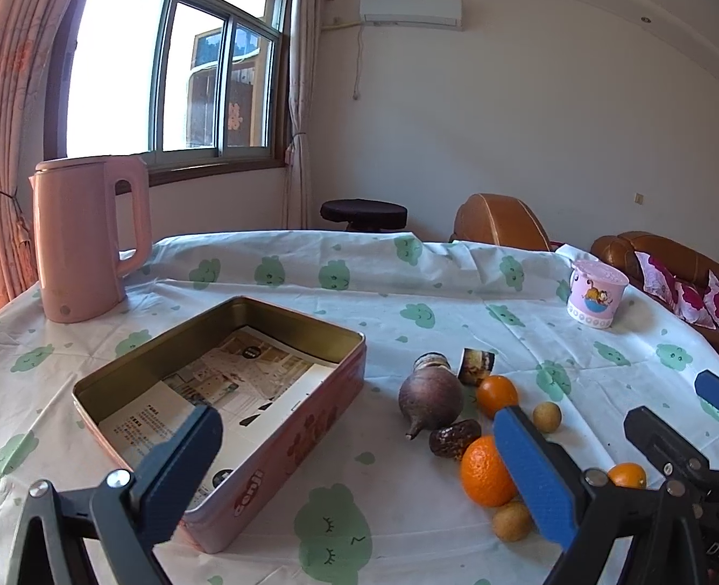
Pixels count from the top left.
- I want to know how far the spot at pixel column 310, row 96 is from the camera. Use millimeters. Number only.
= 2139
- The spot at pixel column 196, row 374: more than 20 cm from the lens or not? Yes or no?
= Yes
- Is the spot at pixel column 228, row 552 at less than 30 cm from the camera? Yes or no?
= Yes
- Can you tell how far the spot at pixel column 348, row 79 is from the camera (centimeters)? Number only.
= 225.7
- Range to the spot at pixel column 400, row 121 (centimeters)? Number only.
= 230.7
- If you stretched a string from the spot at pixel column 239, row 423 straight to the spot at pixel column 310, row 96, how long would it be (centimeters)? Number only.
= 249.7
